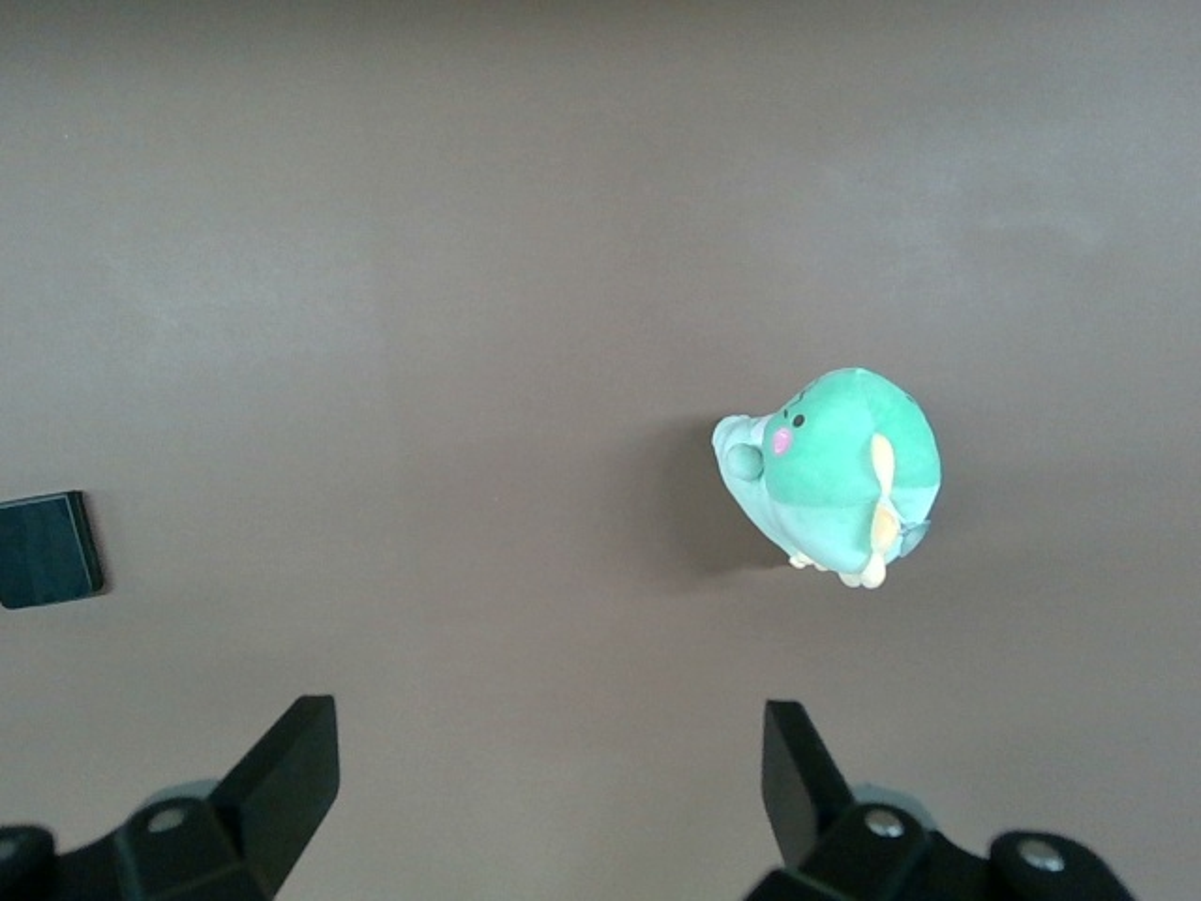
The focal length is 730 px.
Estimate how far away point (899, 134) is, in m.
0.563
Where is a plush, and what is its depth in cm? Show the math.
Location: (836, 473)
Opposite edges: (800, 393), (882, 581)
Span in the image = √((882 - 800)² + (581 - 393)²) = 205 px
Real span ≈ 12.1 cm
Depth = focal length · real span / span in the image = 730 · 12.1 / 205 = 43.1 cm
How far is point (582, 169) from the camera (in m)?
0.557
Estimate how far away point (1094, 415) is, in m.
0.596
